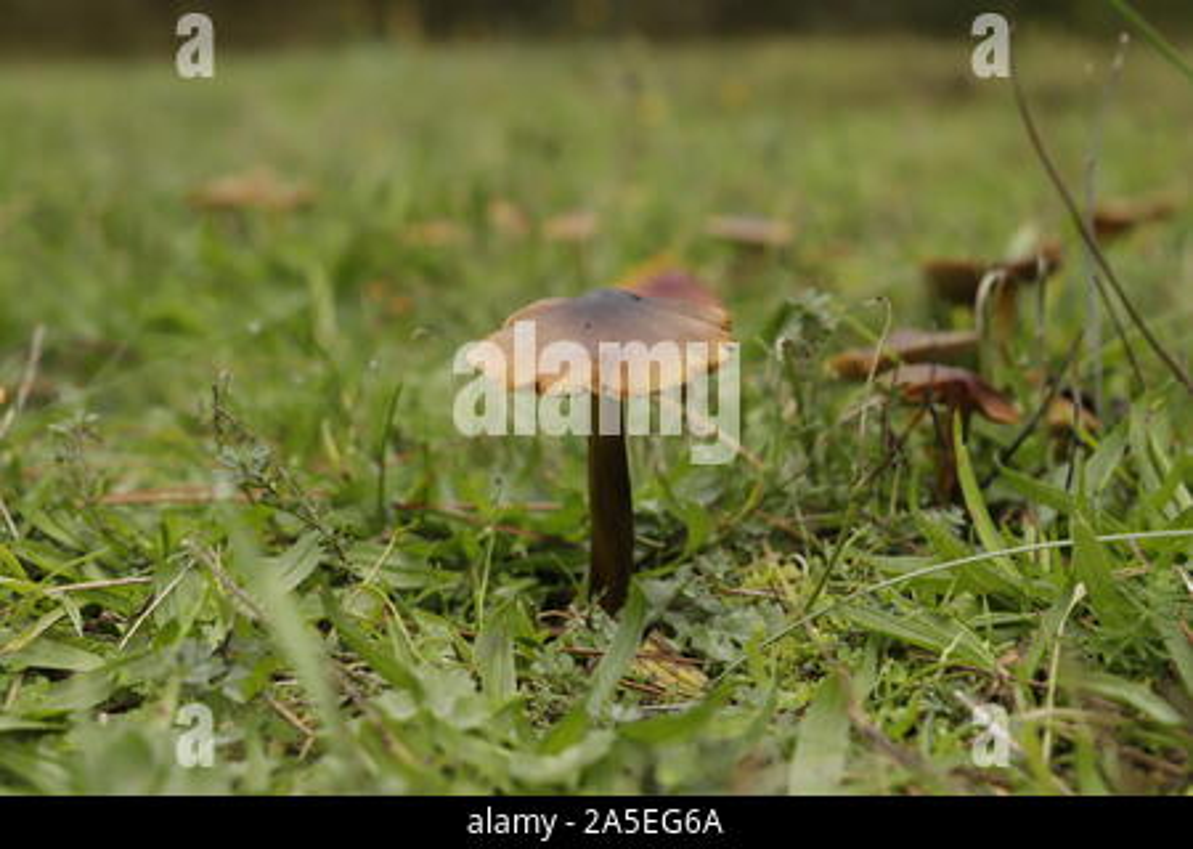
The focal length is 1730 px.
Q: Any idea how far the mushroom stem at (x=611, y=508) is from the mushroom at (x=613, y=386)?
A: approximately 5.2cm
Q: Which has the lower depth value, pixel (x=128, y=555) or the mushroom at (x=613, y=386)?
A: the mushroom at (x=613, y=386)
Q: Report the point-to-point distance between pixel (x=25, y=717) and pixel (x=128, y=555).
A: approximately 7.2cm
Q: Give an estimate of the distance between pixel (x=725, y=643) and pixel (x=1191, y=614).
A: approximately 9.9cm
